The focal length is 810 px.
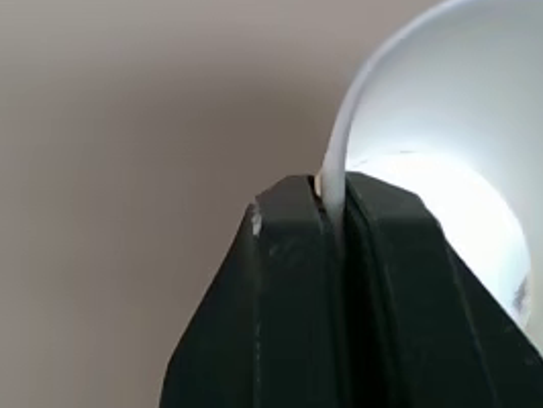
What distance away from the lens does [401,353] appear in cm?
6.6

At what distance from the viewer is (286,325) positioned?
0.067 metres

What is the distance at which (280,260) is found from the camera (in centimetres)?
7.3

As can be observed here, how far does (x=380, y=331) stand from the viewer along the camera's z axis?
0.224 ft

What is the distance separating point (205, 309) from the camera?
71 mm

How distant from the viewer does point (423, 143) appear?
15.4 cm

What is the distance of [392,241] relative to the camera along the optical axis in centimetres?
7.5

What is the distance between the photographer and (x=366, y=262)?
0.075 m

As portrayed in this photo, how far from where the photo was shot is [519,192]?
0.156 meters
